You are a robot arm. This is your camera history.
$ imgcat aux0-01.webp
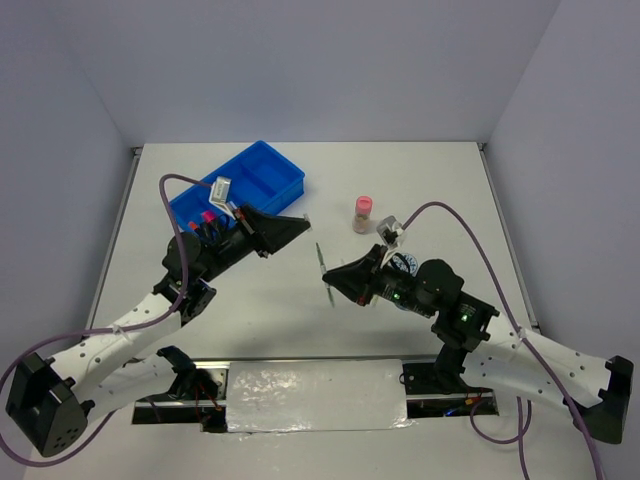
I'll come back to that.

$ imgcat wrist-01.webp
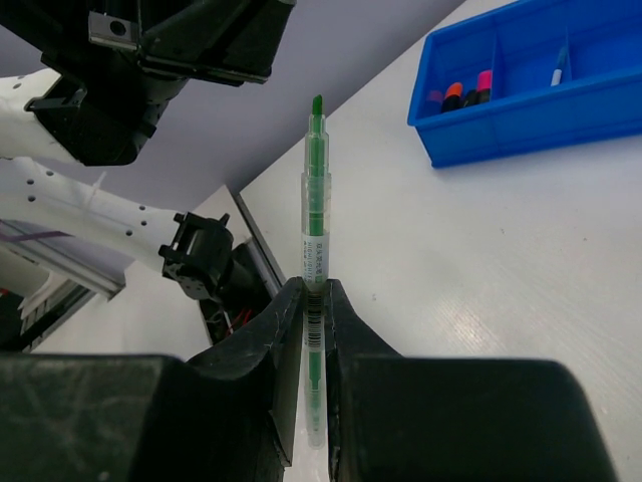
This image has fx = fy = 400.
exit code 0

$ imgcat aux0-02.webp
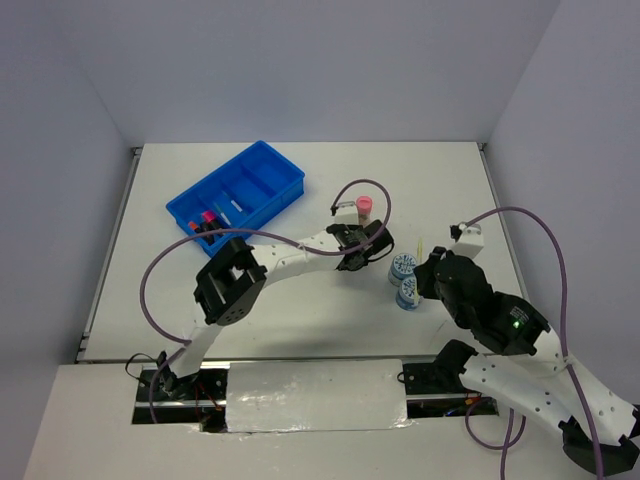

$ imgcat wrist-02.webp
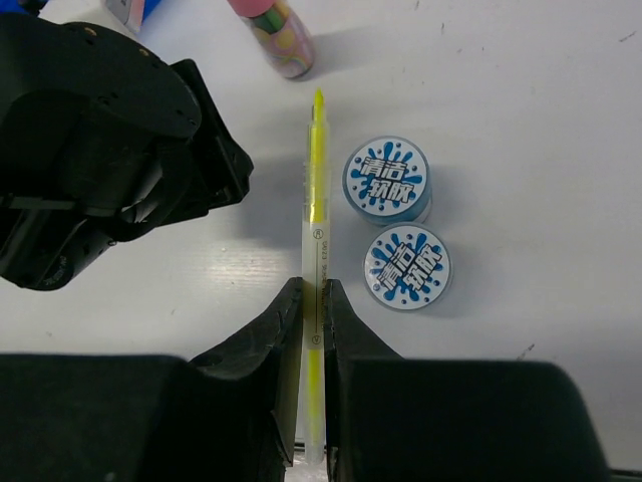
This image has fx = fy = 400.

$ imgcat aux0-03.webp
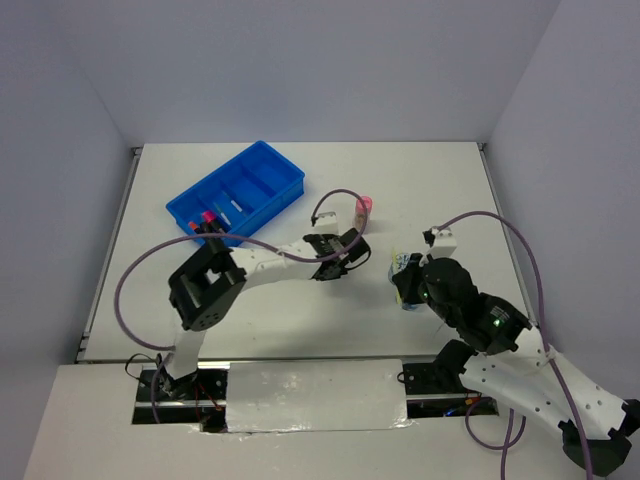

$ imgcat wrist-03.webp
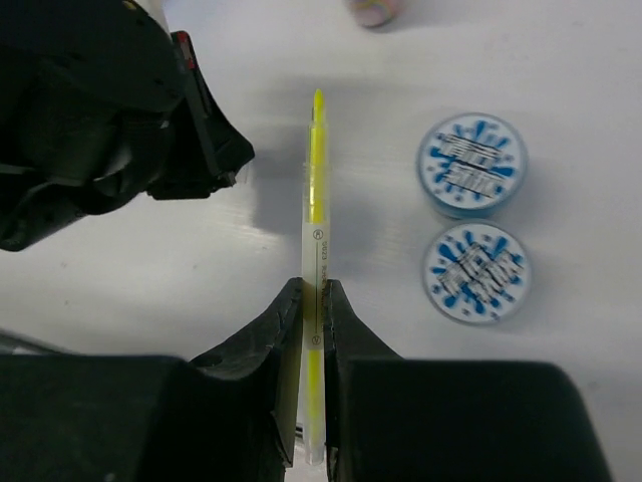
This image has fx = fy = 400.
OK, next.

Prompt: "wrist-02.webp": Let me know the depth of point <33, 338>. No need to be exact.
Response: 44 cm

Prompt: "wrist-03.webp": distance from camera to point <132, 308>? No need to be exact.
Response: 38 cm

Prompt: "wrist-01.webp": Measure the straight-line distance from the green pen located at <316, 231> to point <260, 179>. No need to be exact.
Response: 63 cm

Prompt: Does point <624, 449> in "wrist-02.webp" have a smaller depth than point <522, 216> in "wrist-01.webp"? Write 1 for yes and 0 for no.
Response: 1

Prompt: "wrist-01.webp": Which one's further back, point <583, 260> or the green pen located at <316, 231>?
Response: point <583, 260>

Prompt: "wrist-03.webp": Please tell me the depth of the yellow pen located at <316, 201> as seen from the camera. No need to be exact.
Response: 14 cm

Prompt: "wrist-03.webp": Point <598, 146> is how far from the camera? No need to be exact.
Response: 28 cm

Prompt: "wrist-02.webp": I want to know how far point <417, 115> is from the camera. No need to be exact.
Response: 36 cm

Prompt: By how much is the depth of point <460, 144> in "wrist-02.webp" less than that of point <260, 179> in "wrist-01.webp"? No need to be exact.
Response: 40 cm

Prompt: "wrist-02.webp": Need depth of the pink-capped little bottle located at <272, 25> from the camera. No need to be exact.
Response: 32 cm

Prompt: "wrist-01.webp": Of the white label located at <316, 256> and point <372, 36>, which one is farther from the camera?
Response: point <372, 36>

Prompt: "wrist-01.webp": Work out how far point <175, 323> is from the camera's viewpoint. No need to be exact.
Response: 62 cm

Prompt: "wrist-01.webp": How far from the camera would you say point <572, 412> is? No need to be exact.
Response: 3 cm

